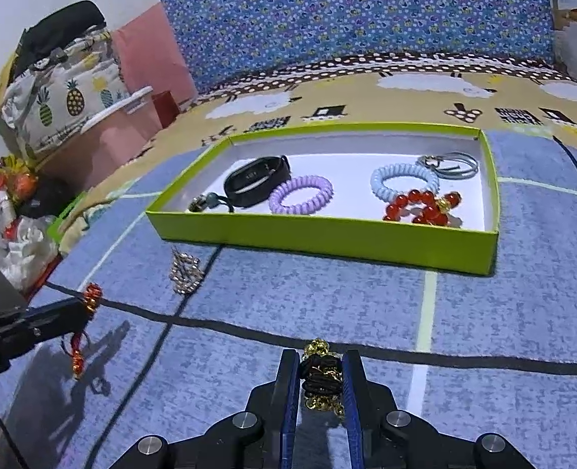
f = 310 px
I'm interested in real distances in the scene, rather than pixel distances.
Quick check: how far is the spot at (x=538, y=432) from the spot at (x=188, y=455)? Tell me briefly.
Just about 14 cm.
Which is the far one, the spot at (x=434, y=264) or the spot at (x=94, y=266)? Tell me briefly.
Looks like the spot at (x=94, y=266).
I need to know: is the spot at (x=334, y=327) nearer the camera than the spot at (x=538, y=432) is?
Nope
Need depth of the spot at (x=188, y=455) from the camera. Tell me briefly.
Roughly 6 cm.
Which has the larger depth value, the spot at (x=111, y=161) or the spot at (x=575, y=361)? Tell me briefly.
The spot at (x=111, y=161), it's more distant.
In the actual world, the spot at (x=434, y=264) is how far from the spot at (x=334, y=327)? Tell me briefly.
The distance is about 7 cm.
